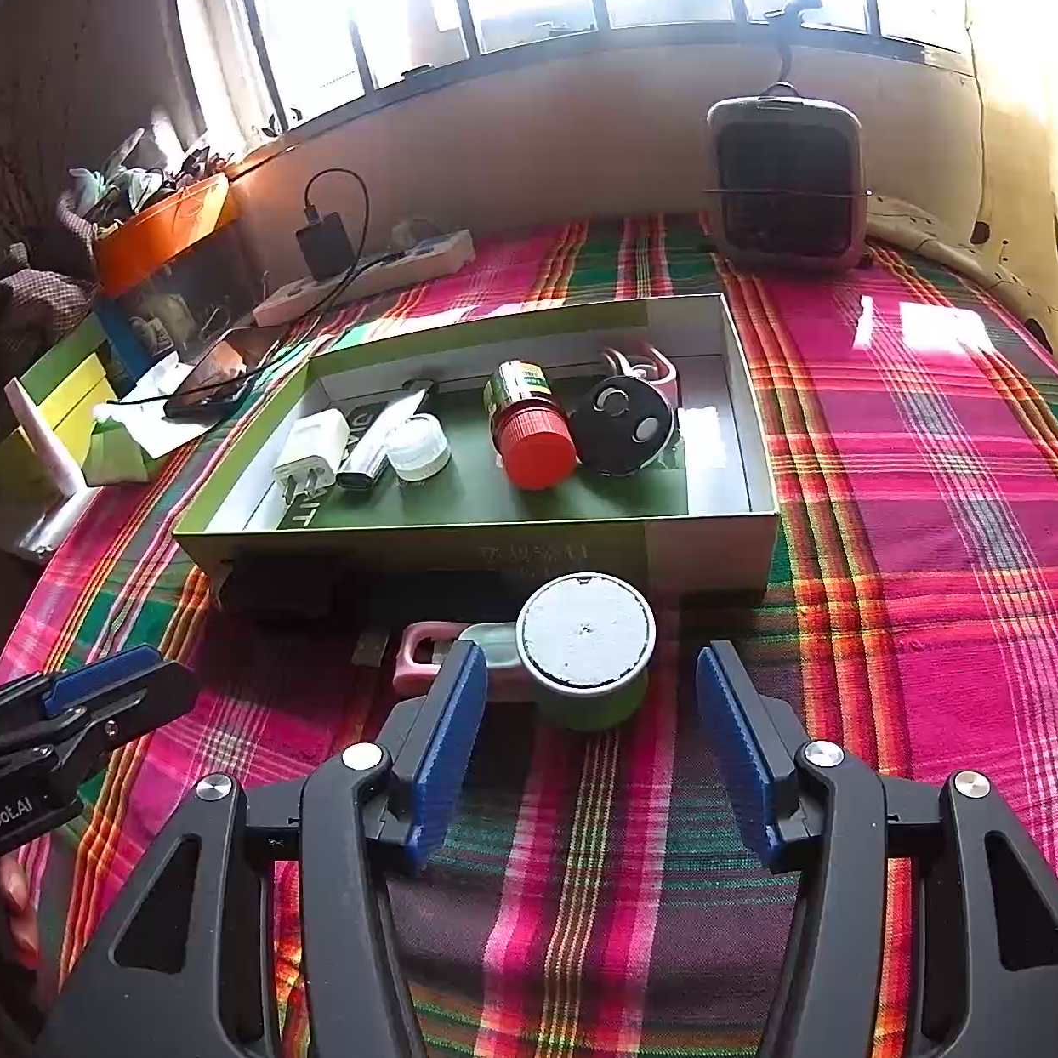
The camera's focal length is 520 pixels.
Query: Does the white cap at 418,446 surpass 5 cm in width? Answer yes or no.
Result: no
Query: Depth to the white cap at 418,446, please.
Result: 21.6 cm
